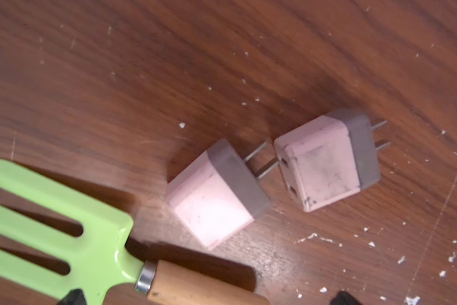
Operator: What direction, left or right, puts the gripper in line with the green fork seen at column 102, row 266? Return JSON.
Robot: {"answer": "left"}
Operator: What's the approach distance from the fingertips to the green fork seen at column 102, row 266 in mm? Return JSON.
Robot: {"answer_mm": 39}
